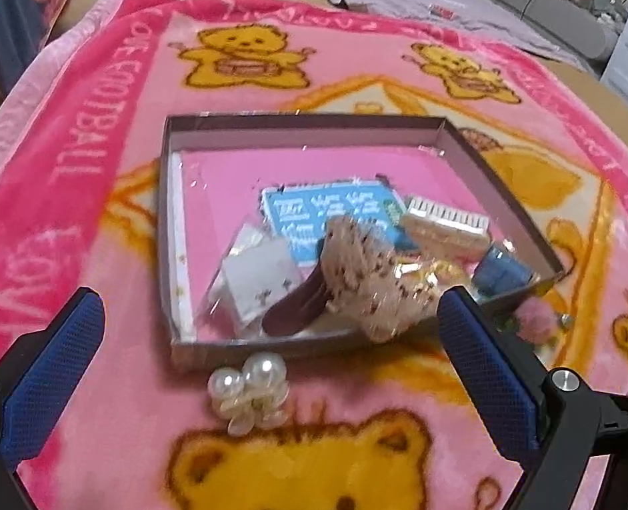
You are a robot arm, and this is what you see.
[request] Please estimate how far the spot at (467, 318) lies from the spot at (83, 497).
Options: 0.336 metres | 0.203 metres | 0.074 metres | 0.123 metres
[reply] 0.203 metres
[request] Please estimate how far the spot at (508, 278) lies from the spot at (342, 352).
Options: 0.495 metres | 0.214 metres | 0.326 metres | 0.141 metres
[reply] 0.141 metres
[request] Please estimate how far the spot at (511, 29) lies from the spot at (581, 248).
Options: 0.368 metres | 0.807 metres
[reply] 0.807 metres
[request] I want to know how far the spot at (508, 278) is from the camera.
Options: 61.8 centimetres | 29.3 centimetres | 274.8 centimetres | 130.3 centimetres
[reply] 29.3 centimetres
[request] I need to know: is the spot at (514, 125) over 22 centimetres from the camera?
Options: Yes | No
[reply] Yes
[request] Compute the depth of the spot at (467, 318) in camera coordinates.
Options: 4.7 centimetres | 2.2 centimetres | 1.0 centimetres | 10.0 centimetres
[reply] 10.0 centimetres
